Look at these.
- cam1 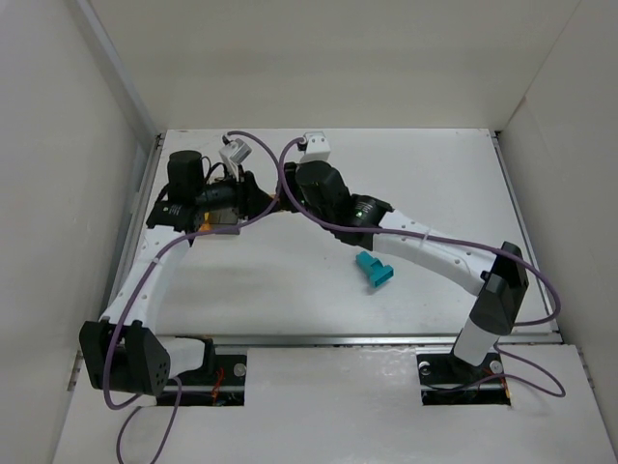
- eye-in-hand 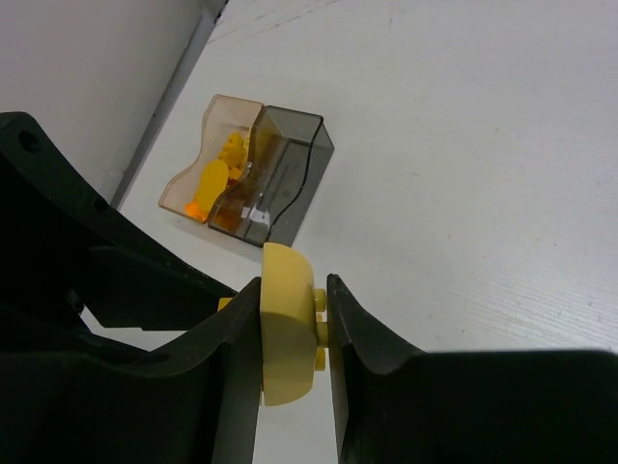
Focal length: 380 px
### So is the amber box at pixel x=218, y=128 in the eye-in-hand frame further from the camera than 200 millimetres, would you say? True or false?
true

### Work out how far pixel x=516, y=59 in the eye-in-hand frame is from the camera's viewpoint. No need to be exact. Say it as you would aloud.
four hundred thirty-two millimetres

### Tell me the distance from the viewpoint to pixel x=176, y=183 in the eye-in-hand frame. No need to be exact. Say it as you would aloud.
four hundred seventy-two millimetres

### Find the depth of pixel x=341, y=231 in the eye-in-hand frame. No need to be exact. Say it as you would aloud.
four hundred thirty-nine millimetres

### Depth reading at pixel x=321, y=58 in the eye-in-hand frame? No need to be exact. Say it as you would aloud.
five hundred twenty-eight millimetres

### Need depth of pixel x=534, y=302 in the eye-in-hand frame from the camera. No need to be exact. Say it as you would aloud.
three hundred fifty-two millimetres

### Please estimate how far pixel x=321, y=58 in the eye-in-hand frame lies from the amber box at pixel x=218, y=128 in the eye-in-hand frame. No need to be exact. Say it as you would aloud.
one hundred seventy-three millimetres

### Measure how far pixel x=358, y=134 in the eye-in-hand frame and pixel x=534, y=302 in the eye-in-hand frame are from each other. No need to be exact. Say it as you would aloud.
two hundred sixty-eight millimetres

